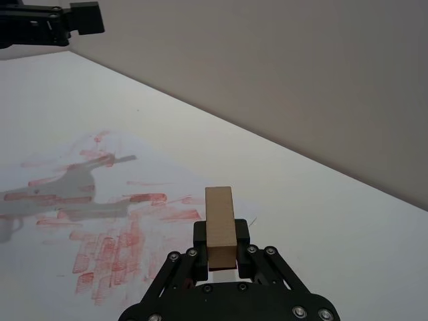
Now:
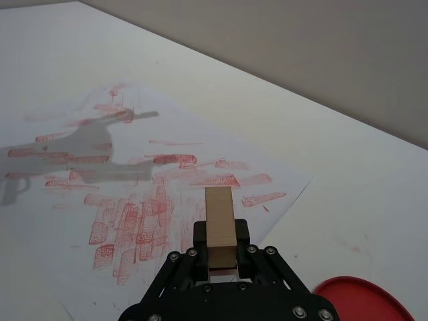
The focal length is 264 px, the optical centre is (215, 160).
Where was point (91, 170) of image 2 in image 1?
[76, 209]
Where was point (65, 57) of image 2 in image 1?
[56, 106]
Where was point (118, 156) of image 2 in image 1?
[99, 196]
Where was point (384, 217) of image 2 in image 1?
[319, 241]
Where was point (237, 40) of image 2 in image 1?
[207, 89]
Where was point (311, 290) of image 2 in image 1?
hidden
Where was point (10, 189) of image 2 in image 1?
[5, 229]
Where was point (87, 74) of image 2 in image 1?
[75, 122]
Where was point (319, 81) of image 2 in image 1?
[275, 125]
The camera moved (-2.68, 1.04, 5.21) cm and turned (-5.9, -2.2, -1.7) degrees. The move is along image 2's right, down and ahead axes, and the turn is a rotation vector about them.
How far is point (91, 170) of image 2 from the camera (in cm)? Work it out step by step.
Same point in image 1: (76, 209)
Lens distortion: small
Without the rotation = (76, 209) rotated by (5.9, 2.2, 1.7) degrees = (89, 177)
Parallax in y = 177 - 170 = 7 px, too small to triangulate
Depth by eye: about 23.5 cm
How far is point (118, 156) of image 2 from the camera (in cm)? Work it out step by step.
Same point in image 1: (99, 196)
Lens distortion: small
Without the rotation = (99, 196) rotated by (5.9, 2.2, 1.7) degrees = (111, 165)
Parallax in y = 165 - 156 = 9 px, too small to triangulate
Depth by eye: about 25.0 cm
